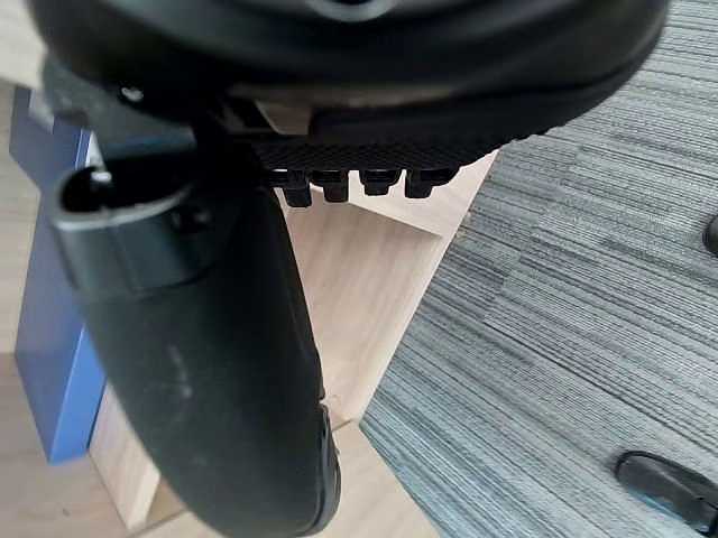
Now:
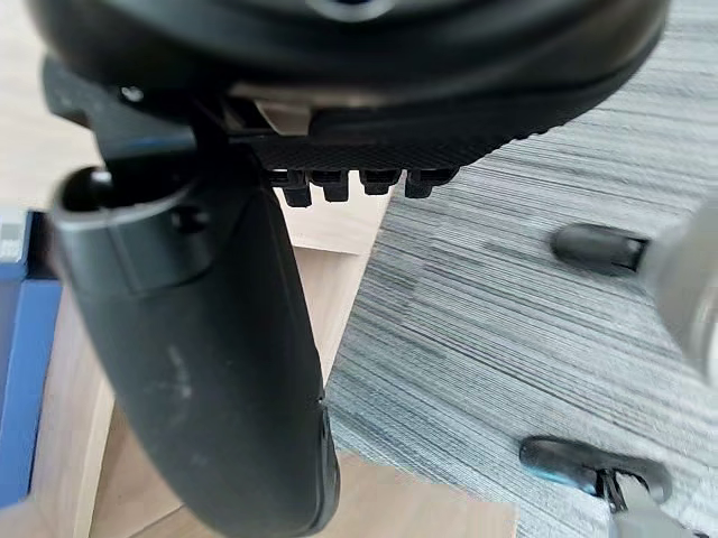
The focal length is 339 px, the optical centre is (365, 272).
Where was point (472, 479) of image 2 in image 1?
[546, 501]
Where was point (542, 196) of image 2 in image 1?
[684, 190]
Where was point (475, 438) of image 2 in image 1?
[556, 458]
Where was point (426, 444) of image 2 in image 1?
[495, 455]
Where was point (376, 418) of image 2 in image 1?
[438, 417]
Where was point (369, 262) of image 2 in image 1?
[450, 248]
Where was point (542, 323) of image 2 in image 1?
[664, 340]
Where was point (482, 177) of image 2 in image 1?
[607, 161]
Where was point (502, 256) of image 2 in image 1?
[623, 256]
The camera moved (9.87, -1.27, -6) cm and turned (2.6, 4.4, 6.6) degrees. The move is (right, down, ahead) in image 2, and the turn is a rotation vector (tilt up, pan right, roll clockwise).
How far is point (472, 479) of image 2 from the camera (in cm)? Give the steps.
Match in image 1: (546, 501)
Lens distortion: small
Without the rotation = (546, 501) rotated by (-2.6, -4.4, -6.6) degrees = (544, 493)
Shift in x = 544 - 472 = 72 px
Pixels from centre = 544 - 365 = 179 px
Depth = (focal length × move right - pixels from centre × move ahead) / shift = (339 × 9.87 - 179 × (-6)) / 72 = (3345.93 - (-1074)) / 72 = 4419.93 / 72 = 61.4 cm
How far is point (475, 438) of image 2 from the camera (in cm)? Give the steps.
Match in image 1: (556, 458)
Lens distortion: small
Without the rotation = (556, 458) rotated by (-2.6, -4.4, -6.6) degrees = (547, 449)
Shift in x = 547 - 475 = 72 px
Pixels from centre = 547 - 365 = 182 px
Depth = (focal length × move right - pixels from centre × move ahead) / shift = (339 × 9.87 - 182 × (-6)) / 72 = (3345.93 - (-1092)) / 72 = 4437.93 / 72 = 61.6 cm
